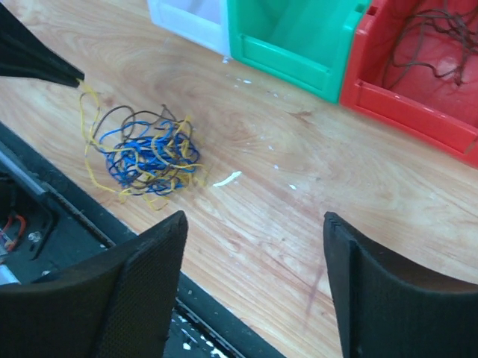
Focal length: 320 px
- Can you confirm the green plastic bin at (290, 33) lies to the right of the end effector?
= Yes.
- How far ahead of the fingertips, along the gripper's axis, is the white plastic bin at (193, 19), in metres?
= 0.251
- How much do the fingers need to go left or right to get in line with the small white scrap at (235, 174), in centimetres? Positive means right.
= -2.9
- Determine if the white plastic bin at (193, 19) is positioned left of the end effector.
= Yes.
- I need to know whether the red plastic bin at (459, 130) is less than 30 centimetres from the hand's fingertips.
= Yes.
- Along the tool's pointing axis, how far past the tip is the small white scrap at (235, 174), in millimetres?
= 136
